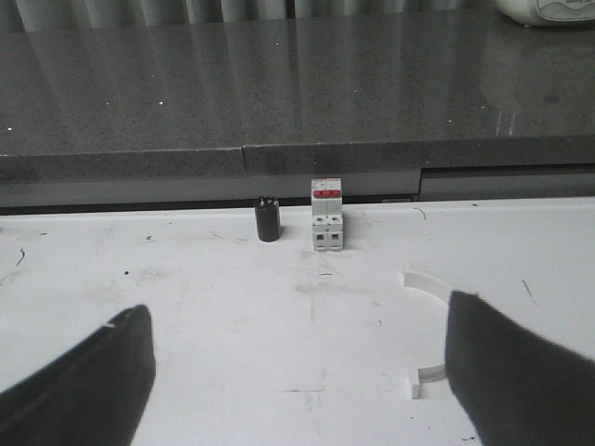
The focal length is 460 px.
The breaker at pixel <327, 192>, relative to the gripper: left side or right side?
[A] left
[B] right
Answer:
[B] right
How far does the TCP still need to travel forward to reach the level of the breaker at pixel <327, 192>?
[A] 99 mm
[B] 395 mm
[C] 197 mm
Answer:
[B] 395 mm
